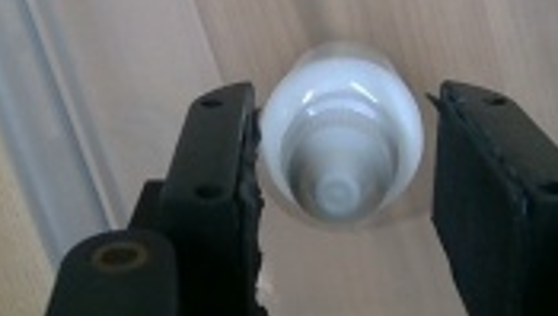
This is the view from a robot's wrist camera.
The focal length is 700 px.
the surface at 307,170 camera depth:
3.7 in
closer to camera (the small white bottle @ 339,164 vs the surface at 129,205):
the small white bottle @ 339,164
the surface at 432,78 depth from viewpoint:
7.0 in
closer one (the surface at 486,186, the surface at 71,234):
the surface at 486,186
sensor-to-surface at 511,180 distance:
3.0 in
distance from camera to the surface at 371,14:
6.9 in
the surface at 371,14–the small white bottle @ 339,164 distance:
3.6 in
